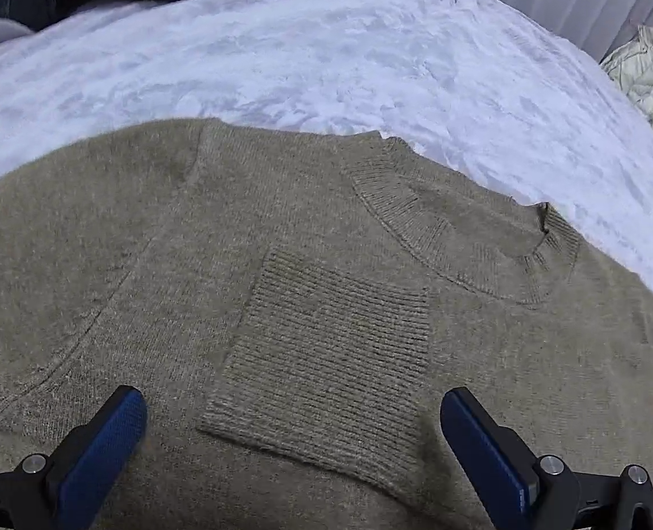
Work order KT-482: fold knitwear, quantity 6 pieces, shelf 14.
### How far into the scene is point (219, 308), counting from the camera?
Point (219, 308) has a depth from the camera of 132 mm.

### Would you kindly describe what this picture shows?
A brownish-grey knitted sweater lies spread out on a pale, soft-looking surface, with two blue-padded gripper fingers at the bottom of the view.

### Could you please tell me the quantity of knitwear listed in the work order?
The work order lists a quantity of 6 pieces.

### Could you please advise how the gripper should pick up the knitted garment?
Please pinch a fold of the fabric gently and lift slowly, so the knit isn't snagged or stretched.

### In terms of distance from the camera, does the taupe sweater at pixel (288, 308) exceed the white bed at pixel (345, 56)? True or false?
false

### Camera-to-point (457, 368) range?
The distance between the lens and point (457, 368) is 145 mm.

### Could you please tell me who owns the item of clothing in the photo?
I'm sorry, but I can't tell who owns it from the photo.

